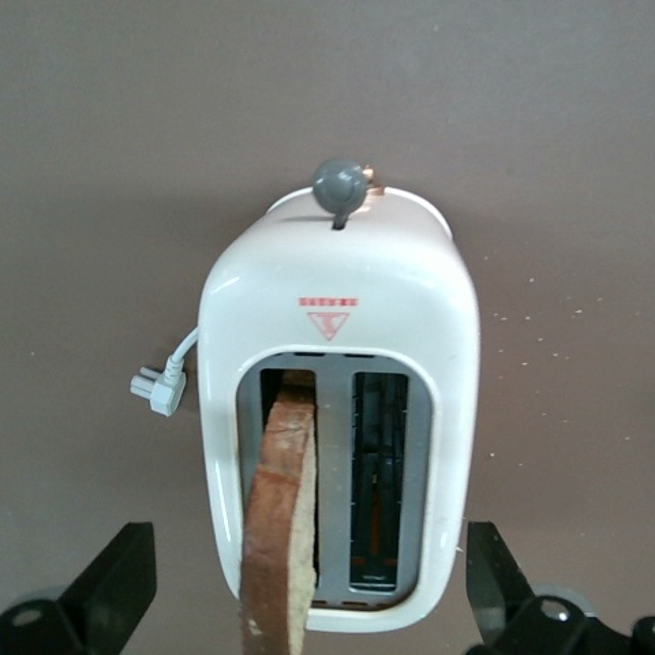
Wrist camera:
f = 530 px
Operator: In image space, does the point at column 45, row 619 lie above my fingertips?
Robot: No.
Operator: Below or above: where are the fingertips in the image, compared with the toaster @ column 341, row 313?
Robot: In the image, the fingertips are below the toaster @ column 341, row 313.
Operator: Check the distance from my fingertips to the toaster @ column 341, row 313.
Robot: That's about 9.0 cm.
